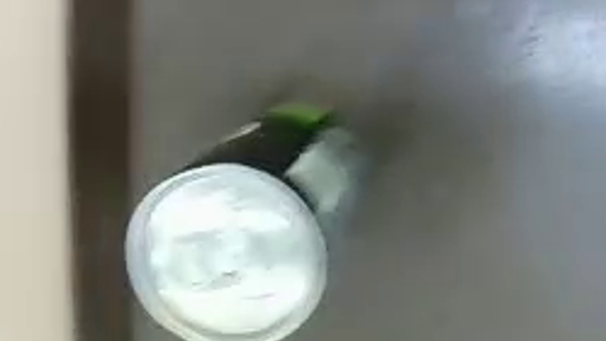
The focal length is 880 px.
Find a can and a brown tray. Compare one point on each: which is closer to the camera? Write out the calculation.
Can: pixel (227, 239), depth ≈ 22.9 cm
Brown tray: pixel (563, 259), depth ≈ 34.3 cm
Depths: 22.9 < 34.3
Closer to the camera: can
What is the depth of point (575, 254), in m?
0.34
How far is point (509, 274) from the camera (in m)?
0.35
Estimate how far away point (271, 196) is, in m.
0.23
